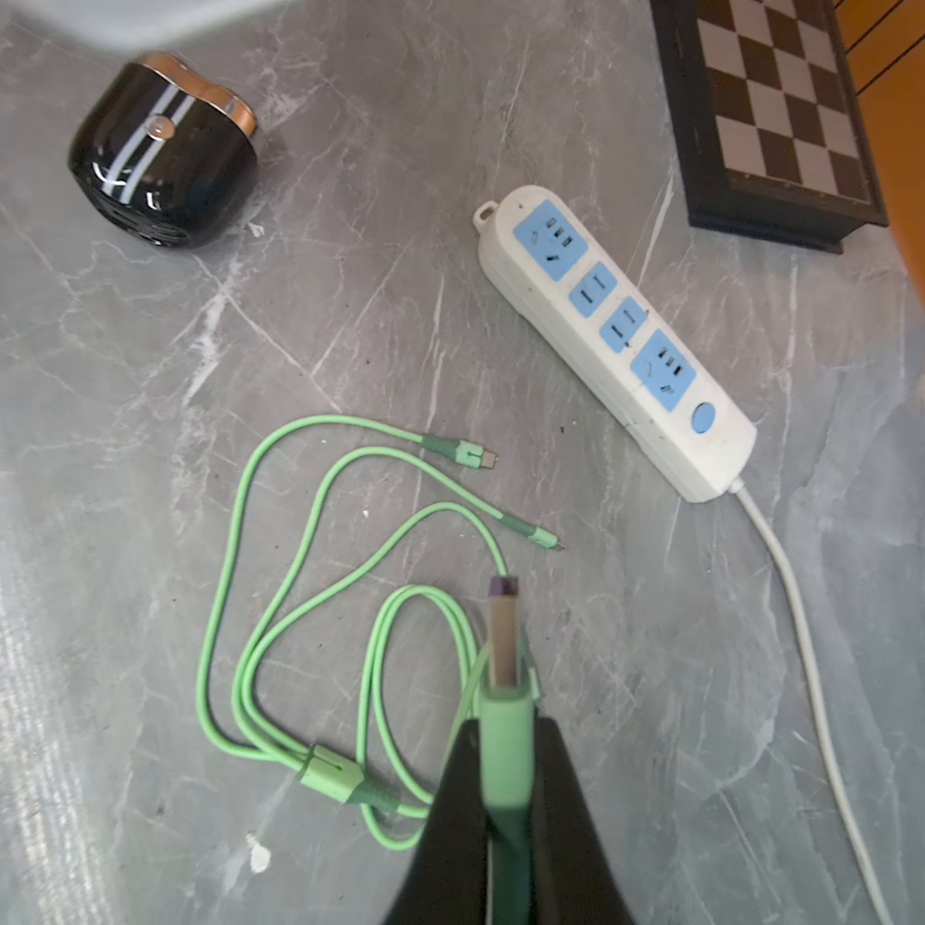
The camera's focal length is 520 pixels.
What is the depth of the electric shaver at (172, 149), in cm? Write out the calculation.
Physical span: about 6.9 cm
Edges: (123, 229), (214, 83)
Span in the image = sqrt((214 - 123)^2 + (229 - 83)^2) = 172 px
Depth = focal length * physical span / span in the image = 520 * 6.9 / 172 = 20.9 cm
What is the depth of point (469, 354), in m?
0.275
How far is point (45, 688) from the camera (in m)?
0.185
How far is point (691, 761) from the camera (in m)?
0.276
